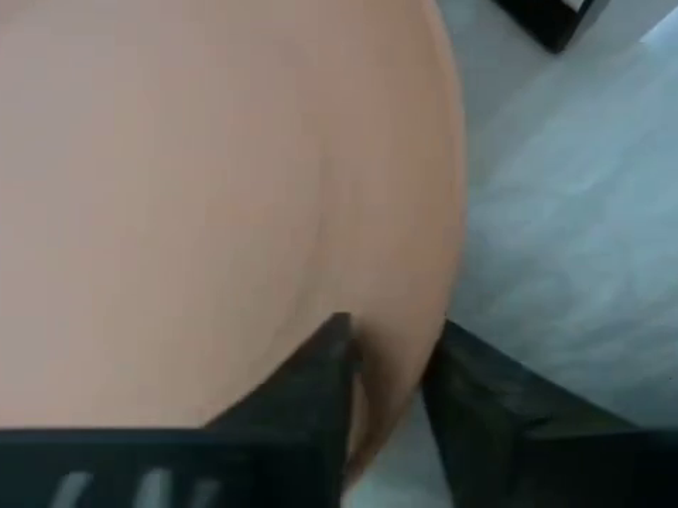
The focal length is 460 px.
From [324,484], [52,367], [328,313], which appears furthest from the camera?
[52,367]

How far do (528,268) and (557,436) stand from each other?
0.086 meters

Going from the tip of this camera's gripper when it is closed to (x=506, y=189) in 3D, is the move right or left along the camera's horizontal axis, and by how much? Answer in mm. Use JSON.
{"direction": "right", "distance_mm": 36}

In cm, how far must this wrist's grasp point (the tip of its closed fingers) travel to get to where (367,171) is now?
4.2

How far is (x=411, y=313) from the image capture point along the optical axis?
96 mm

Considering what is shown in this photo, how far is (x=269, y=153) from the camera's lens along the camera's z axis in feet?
0.438

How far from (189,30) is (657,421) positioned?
17.3 centimetres

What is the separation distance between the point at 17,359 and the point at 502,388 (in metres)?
0.147

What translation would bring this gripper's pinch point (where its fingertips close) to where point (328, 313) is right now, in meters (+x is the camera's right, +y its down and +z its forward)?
(-0.014, -0.005, 0.010)

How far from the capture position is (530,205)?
5.03 inches

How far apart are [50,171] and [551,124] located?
0.158 m

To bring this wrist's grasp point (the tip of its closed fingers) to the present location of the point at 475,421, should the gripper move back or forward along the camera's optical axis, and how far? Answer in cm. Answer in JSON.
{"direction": "back", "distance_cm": 4.2}

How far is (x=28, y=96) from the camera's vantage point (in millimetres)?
157

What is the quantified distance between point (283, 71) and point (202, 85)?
0.091ft

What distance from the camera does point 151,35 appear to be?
14.6cm

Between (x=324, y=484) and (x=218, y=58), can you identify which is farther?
(x=218, y=58)

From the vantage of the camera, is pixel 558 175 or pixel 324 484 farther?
pixel 558 175

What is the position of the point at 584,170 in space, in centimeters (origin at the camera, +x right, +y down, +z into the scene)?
(6.8, -2.3, 12.6)

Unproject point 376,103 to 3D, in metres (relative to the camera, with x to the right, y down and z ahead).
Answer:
(0.009, -0.037, 0.113)

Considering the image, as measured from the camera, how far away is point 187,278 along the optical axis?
135mm

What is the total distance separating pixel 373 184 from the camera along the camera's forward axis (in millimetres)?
115

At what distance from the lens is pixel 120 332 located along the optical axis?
0.452 ft

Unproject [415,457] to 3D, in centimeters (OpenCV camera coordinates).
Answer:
(2.2, 5.7, 12.7)

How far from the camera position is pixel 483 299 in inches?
5.05

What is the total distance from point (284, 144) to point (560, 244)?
3.25 inches

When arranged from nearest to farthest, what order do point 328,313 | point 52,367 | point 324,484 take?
point 324,484
point 328,313
point 52,367
